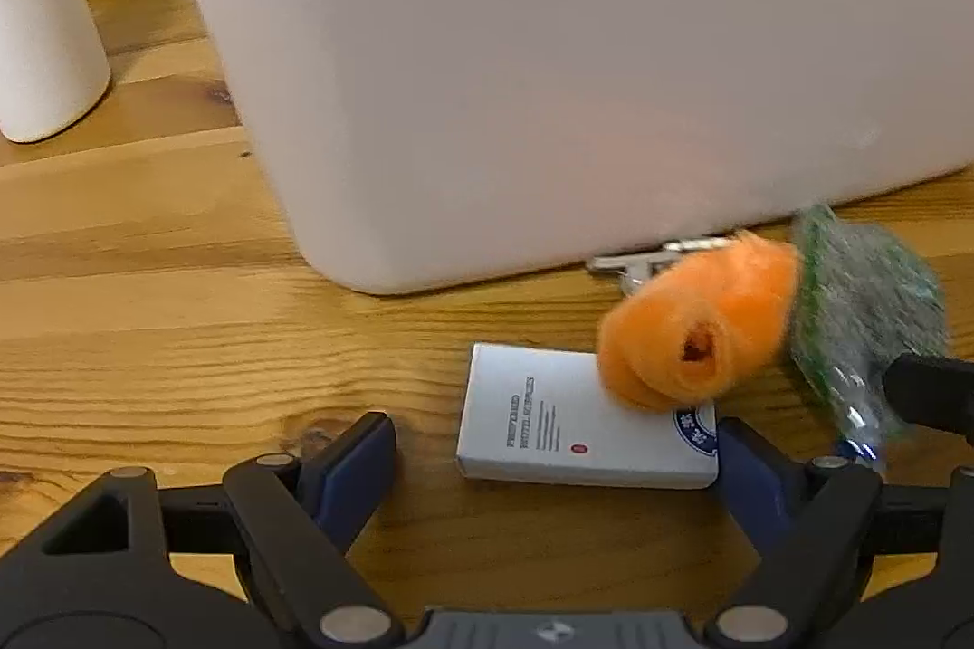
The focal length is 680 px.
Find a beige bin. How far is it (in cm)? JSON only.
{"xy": [627, 36], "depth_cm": 12.8}
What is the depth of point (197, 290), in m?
0.188
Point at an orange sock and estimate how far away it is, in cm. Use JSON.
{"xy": [691, 328], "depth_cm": 14.1}
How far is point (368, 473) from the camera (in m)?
0.125
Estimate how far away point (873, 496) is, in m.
0.086
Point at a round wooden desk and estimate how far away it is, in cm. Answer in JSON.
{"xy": [100, 291], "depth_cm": 18.5}
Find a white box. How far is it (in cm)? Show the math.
Location: (573, 431)
Edge pixels: (585, 485), (595, 357)
Span in pixels = √((595 − 585)² + (485 − 357)²) = 128 px
True span ≈ 3.0 cm
Depth = focal length × true span ÷ span in pixels = 680 × 3.0 ÷ 128 = 15.9 cm
